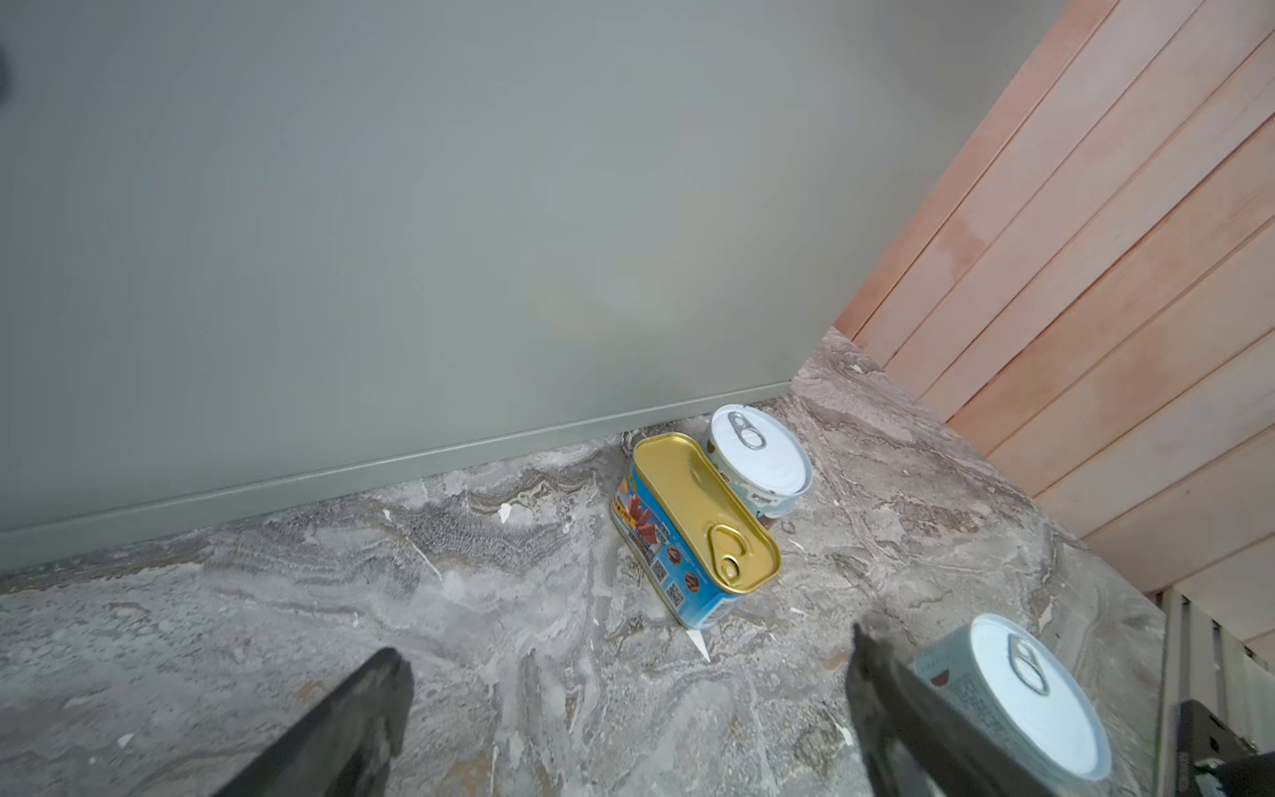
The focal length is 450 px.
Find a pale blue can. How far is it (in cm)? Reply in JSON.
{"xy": [1021, 697], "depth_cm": 23.3}
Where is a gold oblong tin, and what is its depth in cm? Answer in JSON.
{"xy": [703, 511], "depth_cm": 26.0}
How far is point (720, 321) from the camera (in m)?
0.32
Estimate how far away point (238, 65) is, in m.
0.12
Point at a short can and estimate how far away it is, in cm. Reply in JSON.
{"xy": [759, 451], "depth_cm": 29.8}
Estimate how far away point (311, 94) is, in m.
0.13
